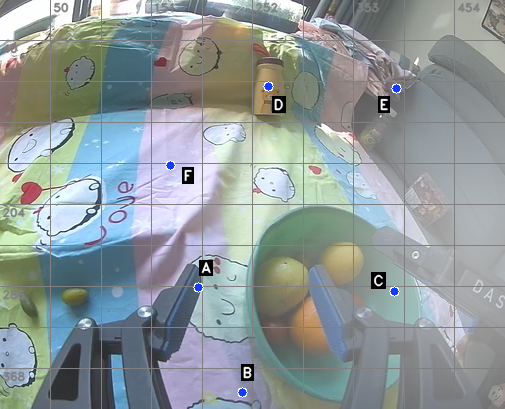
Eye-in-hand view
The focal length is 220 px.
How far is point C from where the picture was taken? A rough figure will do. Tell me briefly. Its depth is about 22 cm.
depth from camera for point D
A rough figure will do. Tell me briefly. Maybe 43 cm.
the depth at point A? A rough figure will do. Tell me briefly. Its depth is about 11 cm.
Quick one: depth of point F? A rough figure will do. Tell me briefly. I'd estimate 30 cm.
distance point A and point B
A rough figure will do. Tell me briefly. It's about 11 cm.
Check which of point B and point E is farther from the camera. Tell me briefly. I think point E.
